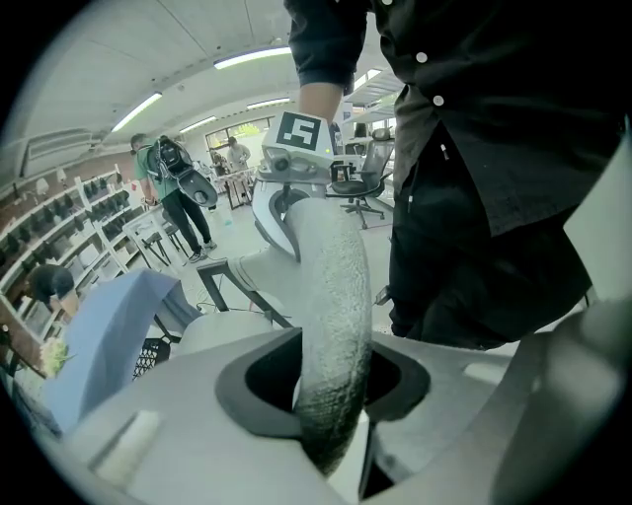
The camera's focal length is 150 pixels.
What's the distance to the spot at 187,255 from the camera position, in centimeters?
That's 163.5 centimeters.
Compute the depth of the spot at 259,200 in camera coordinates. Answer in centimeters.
The camera is 15.1 centimeters from the spot at 259,200.
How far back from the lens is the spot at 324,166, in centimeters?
Close to 18.2 centimeters.
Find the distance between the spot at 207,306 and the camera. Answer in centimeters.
Looks like 101.1 centimeters.
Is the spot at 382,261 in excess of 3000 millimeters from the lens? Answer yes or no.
no
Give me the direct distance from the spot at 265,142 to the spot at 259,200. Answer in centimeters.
I get 7.1 centimeters.
